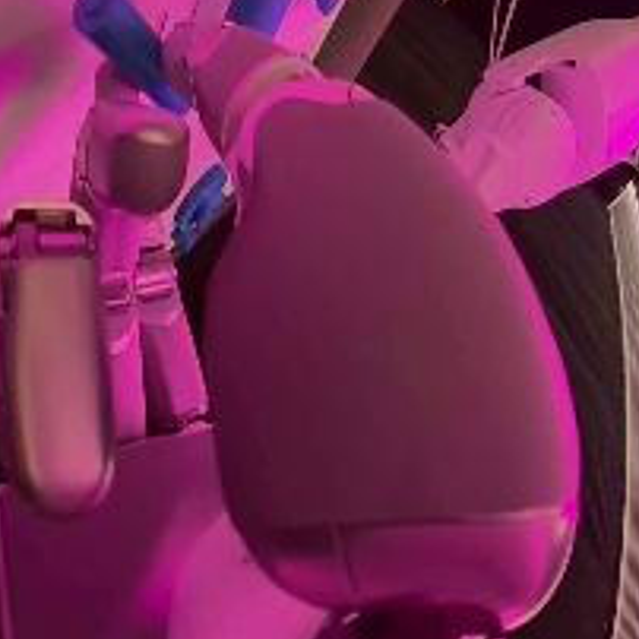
**Question:** Depth comparison between the surface at (x=558, y=286) and the surface at (x=523, y=162): which is farther?
**Answer:** The surface at (x=558, y=286)

**Question:** Check which of the surface at (x=74, y=77) and the surface at (x=586, y=112) is farther from the camera.
**Answer:** The surface at (x=586, y=112)

**Question:** The surface at (x=30, y=7) and the surface at (x=558, y=286): distance in inches?
**Answer:** Approximately 87.9 inches

**Question:** Which one is closer to the lens, the surface at (x=514, y=162) or the surface at (x=58, y=156), in this image?
**Answer:** The surface at (x=58, y=156)

**Question:** Quick one: depth of the surface at (x=30, y=7) in inches?
**Answer:** Approximately 3.2 inches

